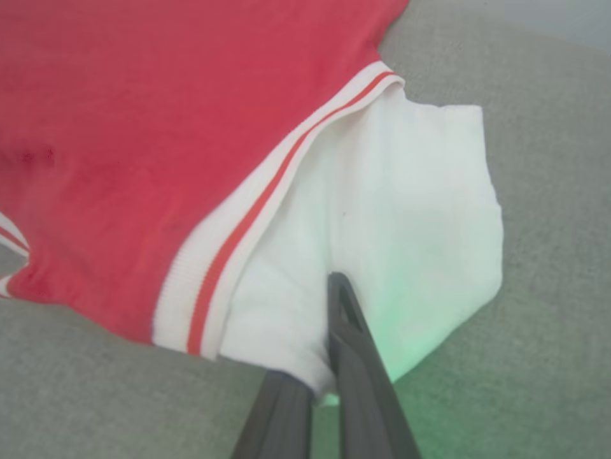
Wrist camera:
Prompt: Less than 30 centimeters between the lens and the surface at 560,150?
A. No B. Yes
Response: B. Yes

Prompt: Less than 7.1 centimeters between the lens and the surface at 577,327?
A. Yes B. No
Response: B. No

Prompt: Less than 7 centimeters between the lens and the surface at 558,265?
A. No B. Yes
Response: A. No

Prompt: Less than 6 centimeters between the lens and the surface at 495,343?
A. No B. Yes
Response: A. No

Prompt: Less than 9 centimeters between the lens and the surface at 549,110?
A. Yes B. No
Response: B. No

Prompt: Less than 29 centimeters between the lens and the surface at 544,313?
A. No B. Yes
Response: B. Yes

